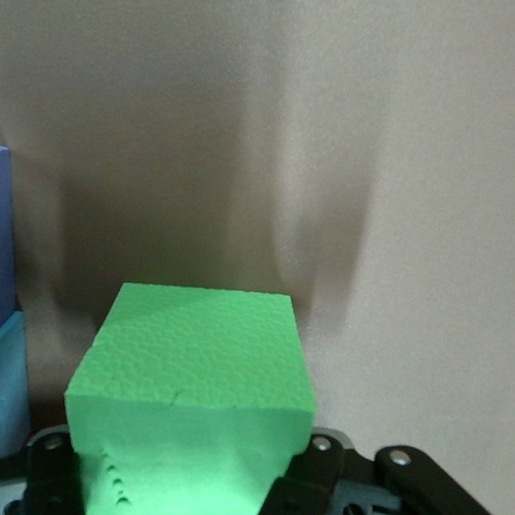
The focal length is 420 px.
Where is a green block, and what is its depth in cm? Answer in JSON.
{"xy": [191, 402], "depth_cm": 9.7}
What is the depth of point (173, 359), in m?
0.110
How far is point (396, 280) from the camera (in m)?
0.149
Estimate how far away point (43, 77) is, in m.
0.124
